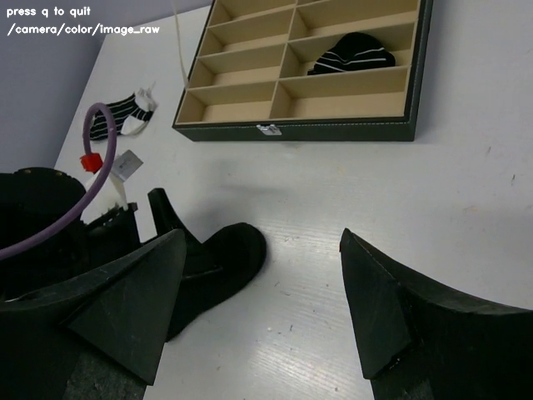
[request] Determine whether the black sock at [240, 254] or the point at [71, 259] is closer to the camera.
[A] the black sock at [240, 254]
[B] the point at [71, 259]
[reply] [B]
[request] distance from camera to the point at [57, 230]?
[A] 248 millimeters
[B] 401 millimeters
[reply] [A]
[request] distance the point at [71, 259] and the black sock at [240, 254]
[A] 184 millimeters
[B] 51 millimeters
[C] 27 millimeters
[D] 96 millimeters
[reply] [A]
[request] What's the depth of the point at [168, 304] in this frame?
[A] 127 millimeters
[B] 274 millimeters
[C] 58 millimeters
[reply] [A]
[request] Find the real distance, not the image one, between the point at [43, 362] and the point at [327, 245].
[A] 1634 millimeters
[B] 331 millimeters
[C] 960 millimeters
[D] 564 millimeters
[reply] [B]
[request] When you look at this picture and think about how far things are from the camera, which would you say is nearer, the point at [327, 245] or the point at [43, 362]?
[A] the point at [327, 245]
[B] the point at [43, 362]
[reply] [B]
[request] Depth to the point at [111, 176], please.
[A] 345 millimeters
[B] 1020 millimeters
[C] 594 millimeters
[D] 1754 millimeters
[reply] [A]
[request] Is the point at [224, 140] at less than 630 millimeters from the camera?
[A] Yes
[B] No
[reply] [A]
